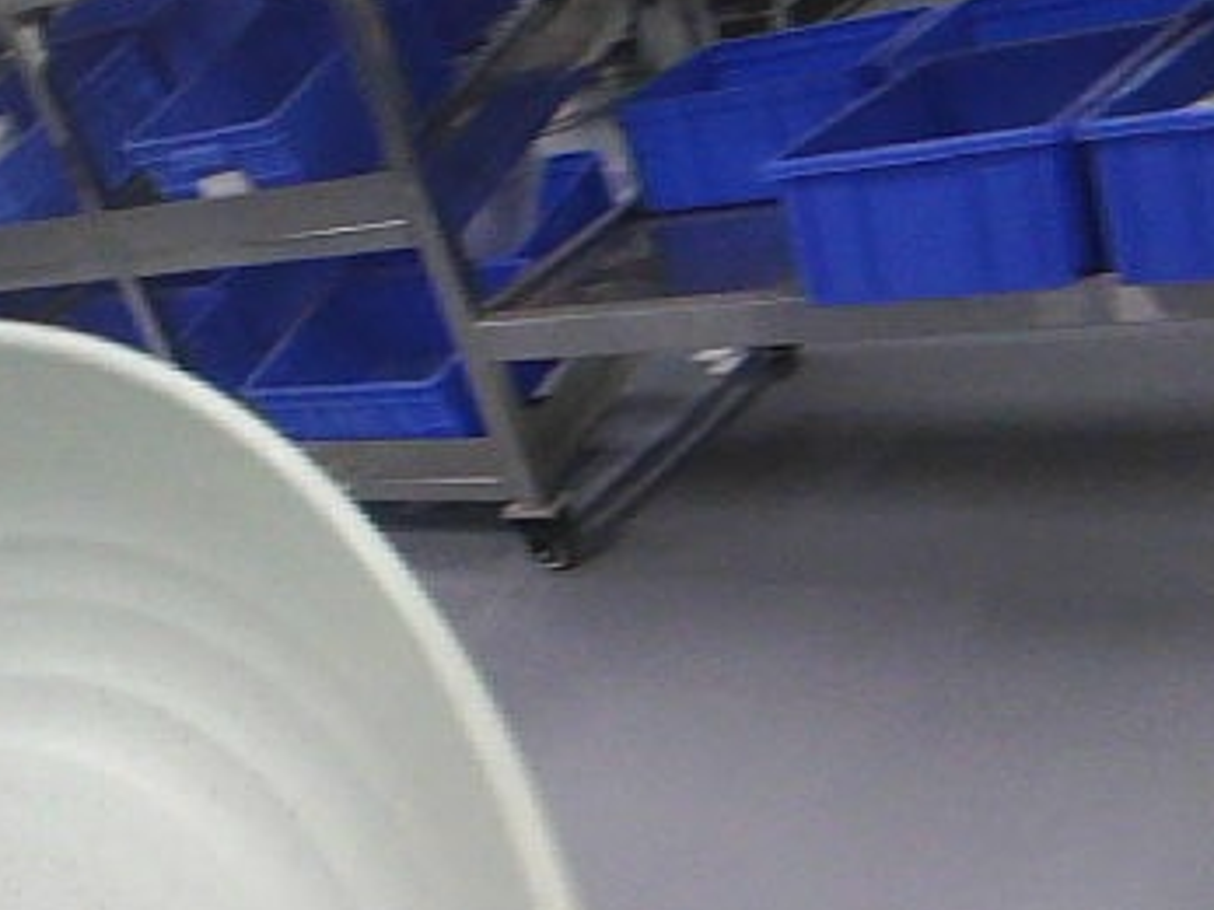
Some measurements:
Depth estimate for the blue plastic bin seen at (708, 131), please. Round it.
249 cm
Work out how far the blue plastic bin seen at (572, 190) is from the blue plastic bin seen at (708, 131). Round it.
40 cm
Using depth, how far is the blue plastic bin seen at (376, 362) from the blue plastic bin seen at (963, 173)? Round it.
144 cm
